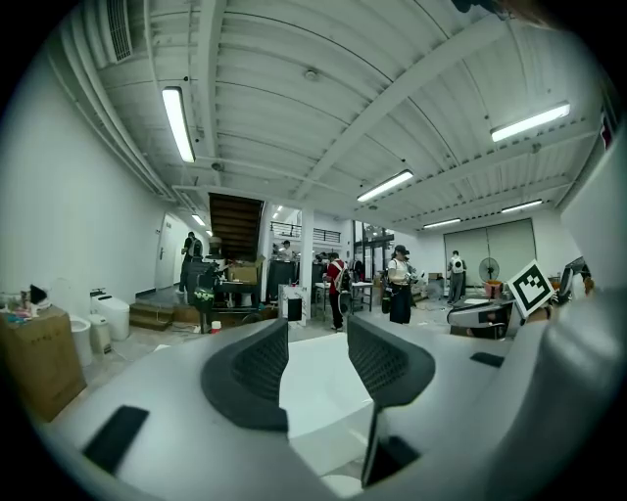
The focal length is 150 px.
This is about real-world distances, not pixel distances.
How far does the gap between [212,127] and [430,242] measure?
673.7 cm

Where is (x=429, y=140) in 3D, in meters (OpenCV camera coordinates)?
(1.568, -1.489, 1.463)

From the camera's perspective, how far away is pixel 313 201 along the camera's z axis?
3.594m

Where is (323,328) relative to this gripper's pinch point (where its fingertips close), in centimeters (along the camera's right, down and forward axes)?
(15.0, 147.8, 251.6)

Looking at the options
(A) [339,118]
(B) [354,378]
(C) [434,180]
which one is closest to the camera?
(B) [354,378]

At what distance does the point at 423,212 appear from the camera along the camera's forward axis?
391.3 cm

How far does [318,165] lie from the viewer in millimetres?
2267

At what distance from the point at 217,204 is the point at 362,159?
3.286 metres

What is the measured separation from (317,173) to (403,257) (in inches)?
78.33

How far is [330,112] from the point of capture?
4.379ft

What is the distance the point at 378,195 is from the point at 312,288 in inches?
108.88

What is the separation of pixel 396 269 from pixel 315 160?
2182 millimetres

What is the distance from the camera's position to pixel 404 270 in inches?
83.62

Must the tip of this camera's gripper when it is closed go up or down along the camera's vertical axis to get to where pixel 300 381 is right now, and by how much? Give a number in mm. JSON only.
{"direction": "down", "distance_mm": 690}

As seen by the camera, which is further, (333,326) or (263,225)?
(263,225)

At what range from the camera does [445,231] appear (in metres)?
4.572

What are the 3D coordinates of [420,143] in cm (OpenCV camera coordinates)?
(148.0, -148.2, 156.3)

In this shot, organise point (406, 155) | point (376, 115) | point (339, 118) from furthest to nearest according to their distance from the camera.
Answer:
1. point (406, 155)
2. point (339, 118)
3. point (376, 115)

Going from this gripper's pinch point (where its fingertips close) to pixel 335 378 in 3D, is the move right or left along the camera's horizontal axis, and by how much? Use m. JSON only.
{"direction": "right", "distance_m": 0.107}

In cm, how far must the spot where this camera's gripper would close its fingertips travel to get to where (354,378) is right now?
90.1

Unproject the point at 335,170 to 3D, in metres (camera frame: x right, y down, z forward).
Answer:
(0.363, -1.408, 2.490)

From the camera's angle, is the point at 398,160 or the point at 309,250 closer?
the point at 398,160

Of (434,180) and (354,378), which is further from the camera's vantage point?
(434,180)

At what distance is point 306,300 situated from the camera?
2702 mm

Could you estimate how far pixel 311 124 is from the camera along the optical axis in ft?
5.039

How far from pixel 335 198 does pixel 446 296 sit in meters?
5.635

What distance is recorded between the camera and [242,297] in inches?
109.19
